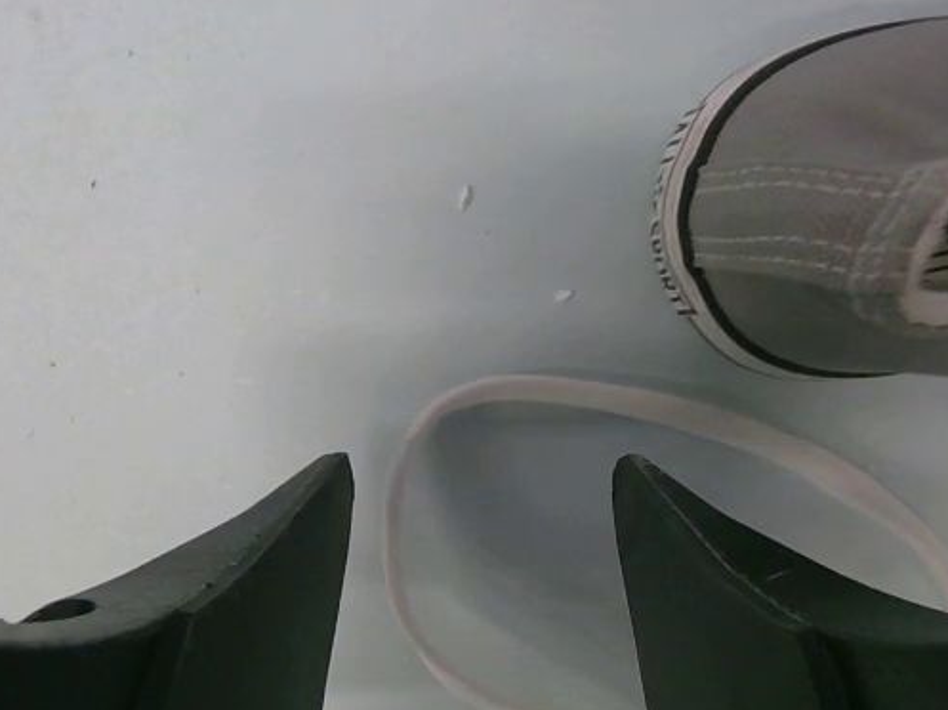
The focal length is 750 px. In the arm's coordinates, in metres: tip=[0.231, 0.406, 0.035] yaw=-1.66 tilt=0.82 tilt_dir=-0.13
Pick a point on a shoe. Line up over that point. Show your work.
Shoe: at (872, 195)
Spot straight below the gripper: (476, 452)
Error right in the image: about 0.051 m
Error up in the image: about 0.045 m
Image right, in the arm's axes = (cos(yaw), sin(yaw)) = (cos(-1.66), sin(-1.66)) = (-0.089, -0.996)
Image up, in the arm's axes = (-sin(yaw), cos(yaw)) = (0.996, -0.089)
Move = error right * image right + error up * image up = 0.051 * (-0.089, -0.996) + 0.045 * (0.996, -0.089) = (0.040, -0.055) m
Goal = tip + move = (0.231, 0.406) + (0.040, -0.055) = (0.271, 0.351) m
Length of the move = sqrt(0.040^2 + (-0.055)^2) = 0.068 m
Lined up before the move (within 0.02 m)? 0.068 >= 0.02, so no
